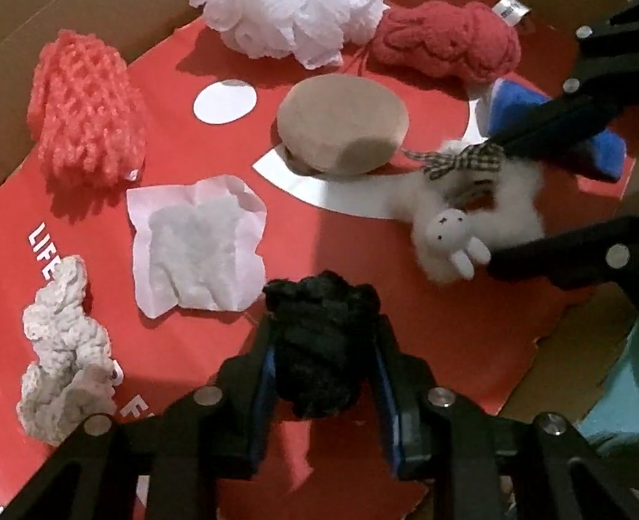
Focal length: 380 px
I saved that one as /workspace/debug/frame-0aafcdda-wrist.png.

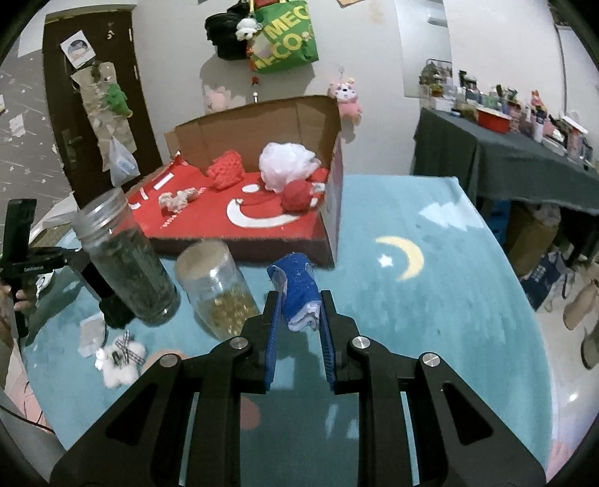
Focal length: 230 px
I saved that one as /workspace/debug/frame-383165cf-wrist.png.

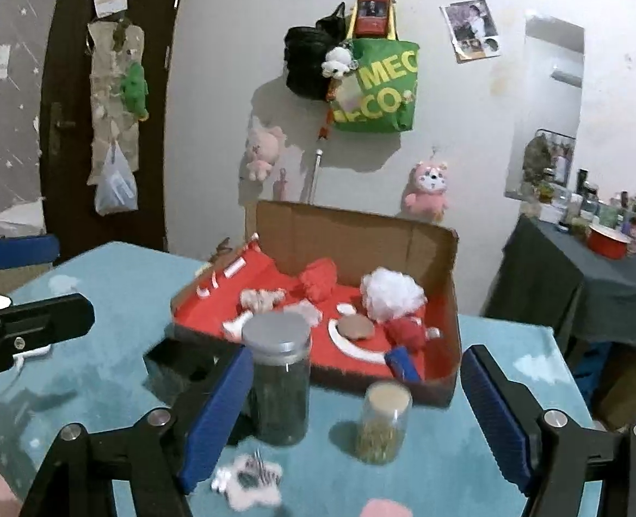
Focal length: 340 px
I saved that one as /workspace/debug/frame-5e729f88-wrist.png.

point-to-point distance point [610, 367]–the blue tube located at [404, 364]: 51 inches
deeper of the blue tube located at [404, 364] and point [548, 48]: point [548, 48]
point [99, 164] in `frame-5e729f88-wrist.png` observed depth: 49 inches
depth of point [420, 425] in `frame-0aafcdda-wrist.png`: 3 inches
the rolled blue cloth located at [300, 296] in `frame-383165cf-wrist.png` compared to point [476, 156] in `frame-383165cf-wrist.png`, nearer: the rolled blue cloth located at [300, 296] in `frame-383165cf-wrist.png`
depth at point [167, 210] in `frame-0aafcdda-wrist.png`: 5 inches
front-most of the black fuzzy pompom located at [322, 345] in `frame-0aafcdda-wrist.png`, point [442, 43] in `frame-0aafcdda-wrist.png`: the black fuzzy pompom located at [322, 345] in `frame-0aafcdda-wrist.png`
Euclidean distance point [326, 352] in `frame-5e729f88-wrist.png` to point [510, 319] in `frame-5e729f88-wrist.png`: 41 inches
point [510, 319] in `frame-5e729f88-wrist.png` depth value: 46 inches
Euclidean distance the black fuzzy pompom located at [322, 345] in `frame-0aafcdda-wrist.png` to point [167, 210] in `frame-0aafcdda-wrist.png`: 3 inches
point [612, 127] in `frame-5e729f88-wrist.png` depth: 38 inches
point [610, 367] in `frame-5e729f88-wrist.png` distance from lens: 38 inches
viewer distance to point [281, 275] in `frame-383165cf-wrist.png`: 5 inches
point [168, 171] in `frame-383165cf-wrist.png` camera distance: 17 inches
